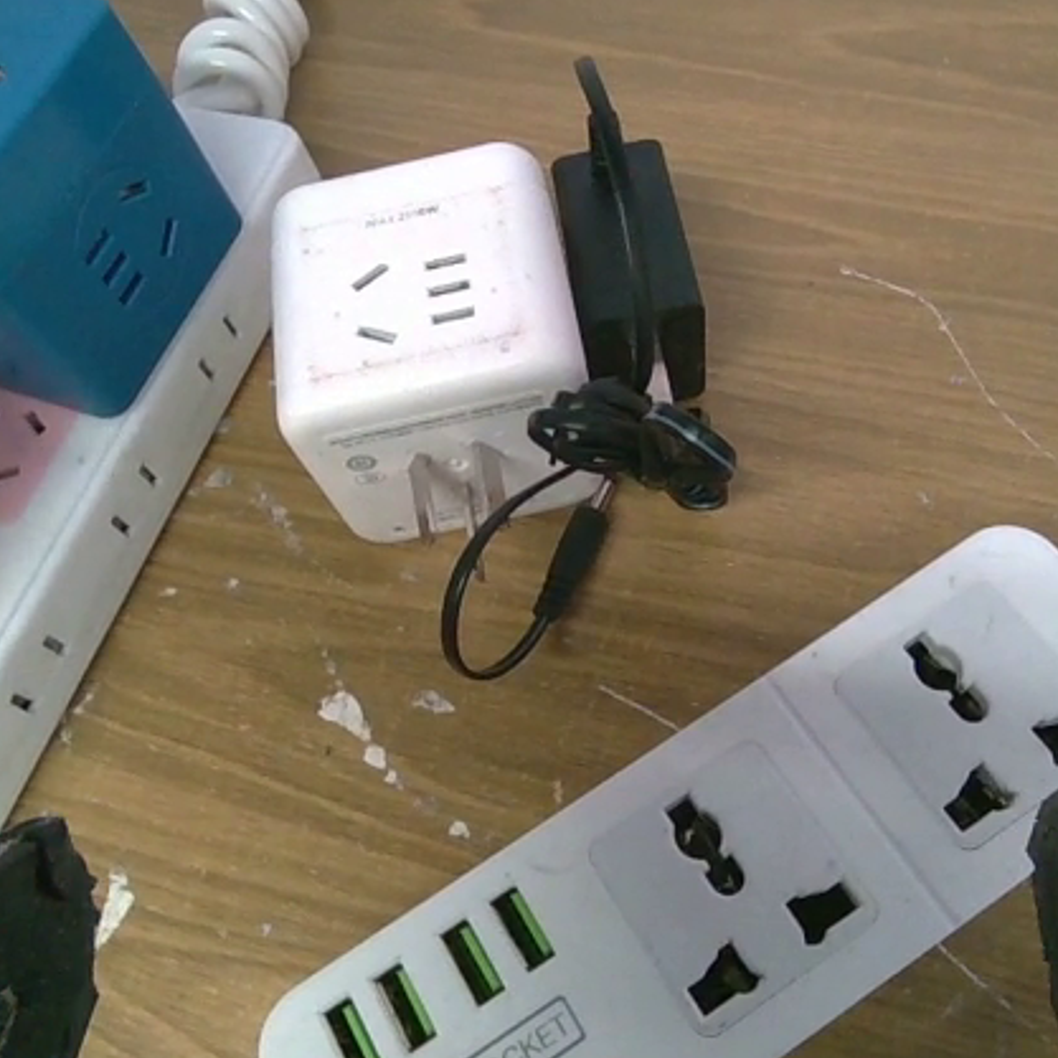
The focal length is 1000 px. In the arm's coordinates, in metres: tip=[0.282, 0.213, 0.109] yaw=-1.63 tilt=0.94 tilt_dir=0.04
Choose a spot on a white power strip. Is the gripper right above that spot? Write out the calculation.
White power strip: pixel (638, 957)
Where the gripper would land: (623, 938)
Gap right in the image ≈ 0.002 m
Gap up in the image ≈ -0.003 m
Image right, in the arm's axes = (cos(yaw), sin(yaw)) = (cos(-1.63), sin(-1.63)) = (-0.059, -0.998)
Image up, in the arm's axes = (-sin(yaw), cos(yaw)) = (0.998, -0.059)
Move = gap right × image right + gap up × image up = 0.002 × (-0.059, -0.998) + (-0.003) × (0.998, -0.059) = (-0.003, -0.002) m
Target = tip + move = (0.282, 0.213) + (-0.003, -0.002) = (0.279, 0.211) m
Distance to move = √((-0.003)² + (-0.002)²) = 0.004 m
Lined up (within 0.02 m)? 0.004 < 0.02, so yes
